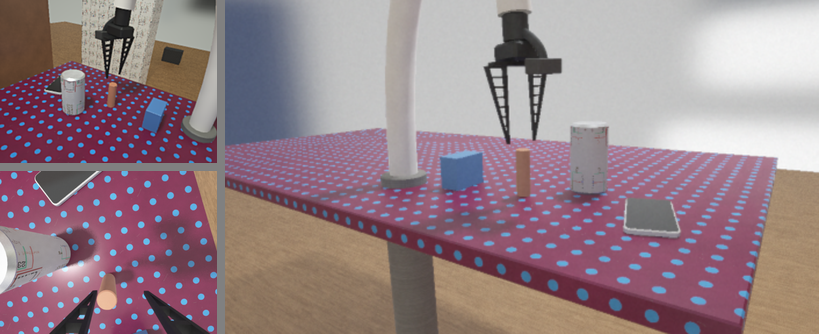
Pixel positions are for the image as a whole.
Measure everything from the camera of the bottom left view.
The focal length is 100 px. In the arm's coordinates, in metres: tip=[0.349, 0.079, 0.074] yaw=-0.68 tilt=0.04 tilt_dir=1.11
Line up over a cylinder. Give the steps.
Cylinder: pixel (107, 293)
Spot straight below the gripper: (116, 270)
Offset right in the image ≈ -0.014 m
Offset up in the image ≈ -0.009 m
Image right, in the arm's axes = (cos(yaw), sin(yaw)) = (cos(-0.68), sin(-0.68)) = (0.778, -0.629)
Image up, in the arm's axes = (-sin(yaw), cos(yaw)) = (0.629, 0.778)
Move = offset right × image right + offset up × image up = -0.014 × (0.778, -0.629) + (-0.009) × (0.629, 0.778) = (-0.017, 0.002) m
New position = tip + move = (0.349, 0.079) + (-0.017, 0.002) = (0.332, 0.081) m
Distance to move = √((-0.017)² + 0.002²) = 0.017 m
Lined up to begin with (within 0.02 m)? 0.017 < 0.02, so yes
